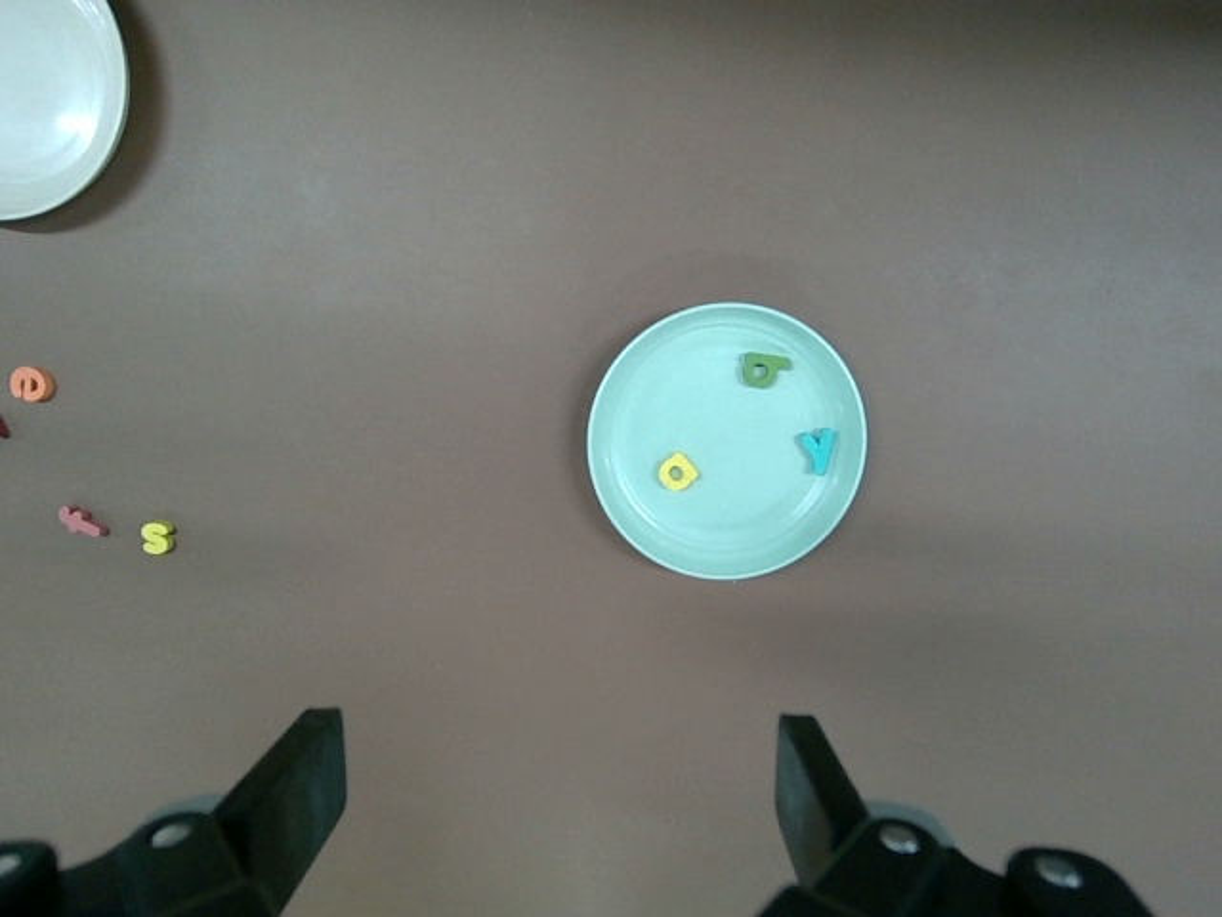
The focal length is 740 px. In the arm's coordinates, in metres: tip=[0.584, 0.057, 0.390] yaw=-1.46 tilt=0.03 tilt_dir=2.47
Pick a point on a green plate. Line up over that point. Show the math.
Green plate: at (640, 488)
Where the gripper would land: (606, 473)
Offset right in the image ≈ 0.025 m
Offset up in the image ≈ -0.013 m
Image right, in the arm's axes = (cos(yaw), sin(yaw)) = (cos(-1.46), sin(-1.46)) = (0.111, -0.994)
Image up, in the arm's axes = (-sin(yaw), cos(yaw)) = (0.994, 0.111)
Move = offset right · image right + offset up · image up = 0.025 · (0.111, -0.994) + (-0.013) · (0.994, 0.111) = (-0.010, -0.026) m
Target = tip + move = (0.584, 0.057) + (-0.010, -0.026) = (0.574, 0.031) m
Length of the move = √((-0.010)² + (-0.026)²) = 0.028 m
Already lined up (within 0.02 m)? 0.028 ≥ 0.02, so no
